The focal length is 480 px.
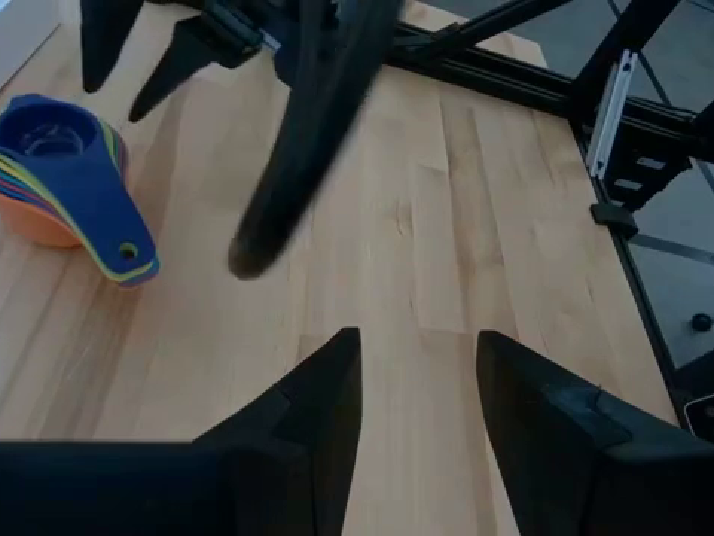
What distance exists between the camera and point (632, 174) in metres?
0.70

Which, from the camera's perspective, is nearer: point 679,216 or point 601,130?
point 601,130

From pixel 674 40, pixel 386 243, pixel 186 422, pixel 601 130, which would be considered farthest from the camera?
pixel 674 40

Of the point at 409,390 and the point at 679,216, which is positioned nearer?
the point at 409,390

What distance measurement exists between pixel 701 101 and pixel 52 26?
3724 millimetres

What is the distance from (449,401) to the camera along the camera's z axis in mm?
354

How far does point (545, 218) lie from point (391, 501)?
0.34 m

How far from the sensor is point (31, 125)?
0.31m

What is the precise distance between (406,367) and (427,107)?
0.33m

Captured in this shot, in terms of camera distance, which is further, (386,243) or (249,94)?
(249,94)

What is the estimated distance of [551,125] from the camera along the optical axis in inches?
24.27

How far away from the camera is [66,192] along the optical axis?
283 mm

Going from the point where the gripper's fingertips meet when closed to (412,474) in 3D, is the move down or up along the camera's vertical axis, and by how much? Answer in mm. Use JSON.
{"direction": "down", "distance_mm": 117}

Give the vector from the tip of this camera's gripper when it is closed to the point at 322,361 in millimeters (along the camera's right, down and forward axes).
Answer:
(-23, -4, -23)

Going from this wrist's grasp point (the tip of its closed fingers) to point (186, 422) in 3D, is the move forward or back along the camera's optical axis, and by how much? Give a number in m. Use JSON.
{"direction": "forward", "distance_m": 0.189}

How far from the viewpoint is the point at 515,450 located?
8.4cm

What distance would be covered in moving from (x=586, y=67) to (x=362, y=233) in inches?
15.91

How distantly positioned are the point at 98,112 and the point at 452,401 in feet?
1.22

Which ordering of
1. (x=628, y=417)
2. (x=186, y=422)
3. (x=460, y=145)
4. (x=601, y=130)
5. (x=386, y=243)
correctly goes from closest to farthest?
(x=628, y=417)
(x=186, y=422)
(x=386, y=243)
(x=460, y=145)
(x=601, y=130)

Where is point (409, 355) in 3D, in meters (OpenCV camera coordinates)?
(0.041, 0.067, 0.366)

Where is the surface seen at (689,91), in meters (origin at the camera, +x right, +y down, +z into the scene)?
(2.216, -1.175, 3.062)

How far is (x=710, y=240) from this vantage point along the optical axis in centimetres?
215.9

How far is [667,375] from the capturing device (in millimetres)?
427

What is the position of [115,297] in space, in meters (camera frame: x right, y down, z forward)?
(-0.161, 0.019, 0.330)

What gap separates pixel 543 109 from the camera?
63.1 cm

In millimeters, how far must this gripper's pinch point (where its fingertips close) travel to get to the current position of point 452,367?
274
